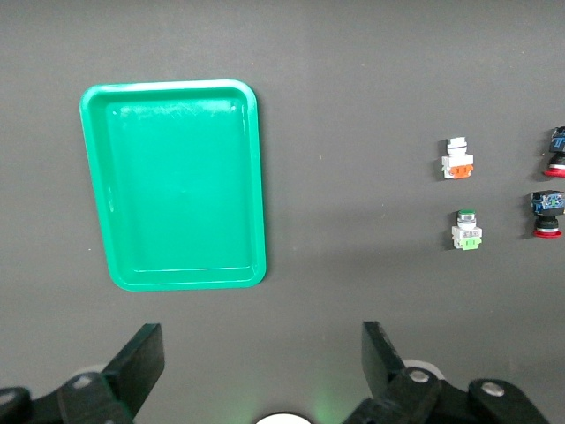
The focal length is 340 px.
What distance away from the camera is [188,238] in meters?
0.58

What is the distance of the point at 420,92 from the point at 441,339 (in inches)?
17.63

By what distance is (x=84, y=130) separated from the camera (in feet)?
1.68

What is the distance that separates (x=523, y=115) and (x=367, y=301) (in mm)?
397

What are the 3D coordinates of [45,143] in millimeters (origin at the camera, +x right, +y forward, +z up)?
(-384, 543, 116)

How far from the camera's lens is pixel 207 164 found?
0.55 m

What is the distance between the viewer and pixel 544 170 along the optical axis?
1.839 feet

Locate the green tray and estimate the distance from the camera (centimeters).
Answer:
(99, 190), 53.5 centimeters

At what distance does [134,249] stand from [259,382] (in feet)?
1.13

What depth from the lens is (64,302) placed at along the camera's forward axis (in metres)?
0.61

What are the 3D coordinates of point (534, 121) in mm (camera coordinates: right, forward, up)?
(398, 541, 150)

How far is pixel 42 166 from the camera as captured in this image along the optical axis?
0.55 meters

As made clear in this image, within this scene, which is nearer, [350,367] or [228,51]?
[228,51]

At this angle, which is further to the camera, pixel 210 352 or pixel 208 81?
pixel 210 352

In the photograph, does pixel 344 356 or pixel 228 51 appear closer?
pixel 228 51

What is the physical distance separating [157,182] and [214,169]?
9.6cm

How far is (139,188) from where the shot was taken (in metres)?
0.56

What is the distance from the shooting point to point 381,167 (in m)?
0.56

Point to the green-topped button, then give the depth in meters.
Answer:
(467,230), 0.560 meters
